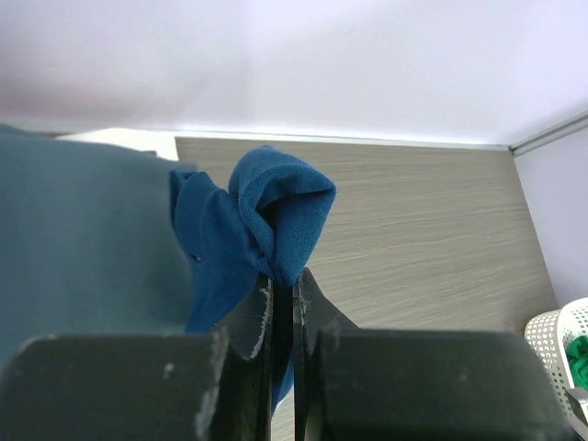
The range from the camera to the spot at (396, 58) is 18.6 in.
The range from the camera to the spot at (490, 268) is 29.5 in.
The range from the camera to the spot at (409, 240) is 26.4 in.
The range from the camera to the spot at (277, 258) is 4.9 in.
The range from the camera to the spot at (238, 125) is 22.0 in.
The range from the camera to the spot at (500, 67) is 21.3 in.
